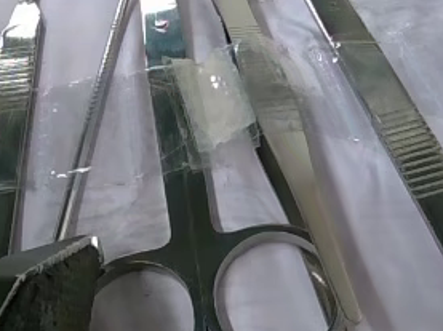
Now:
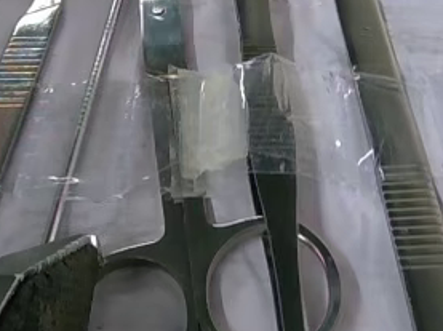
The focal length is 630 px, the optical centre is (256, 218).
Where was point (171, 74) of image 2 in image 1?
[166, 64]
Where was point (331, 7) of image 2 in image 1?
out of view
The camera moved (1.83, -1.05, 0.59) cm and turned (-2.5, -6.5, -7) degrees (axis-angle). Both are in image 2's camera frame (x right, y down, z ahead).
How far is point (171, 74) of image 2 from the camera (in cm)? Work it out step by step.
In image 1: (166, 64)
Lens distortion: small
Corrected for the turn = (166, 64) rotated by (2.5, 6.5, 7) degrees = (258, 30)
Parallax in x = 258 - 171 = 87 px
Pixels from centre = 258 - 256 = 2 px
Depth = (focal length * move right - pixels from centre * move ahead) / parallax = (630 * 1.83 - 2 * 0.59) / 87 = (1152.9 - 1.18) / 87 = 1151.72 / 87 = 13.2 cm
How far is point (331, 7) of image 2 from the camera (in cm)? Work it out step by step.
In image 1: out of view, so can't triangulate
Depth ~ 15.3 cm
